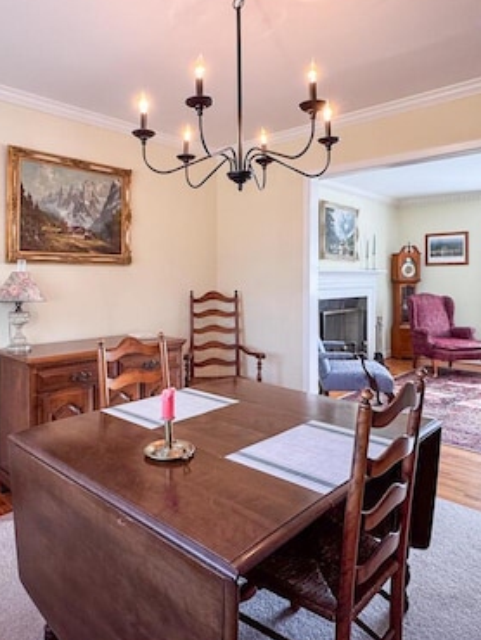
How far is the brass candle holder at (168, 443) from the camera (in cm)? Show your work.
Edges: (143, 450), (195, 450)
Physical size: about 15.7 cm
Size in the image = 195 - 143 = 52 px
Focal length: about 460 px
Depth = focal length * physical size / size in the image = 460 * 15.7 / 52 = 138.9 cm
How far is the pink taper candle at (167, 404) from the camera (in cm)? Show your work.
Edges: (169, 386), (168, 423)
Physical size: about 10.3 cm
Size in the image = sqrt((169 - 168)^2 + (423 - 386)^2) = 37 px
Depth = focal length * physical size / size in the image = 460 * 10.3 / 37 = 128.1 cm
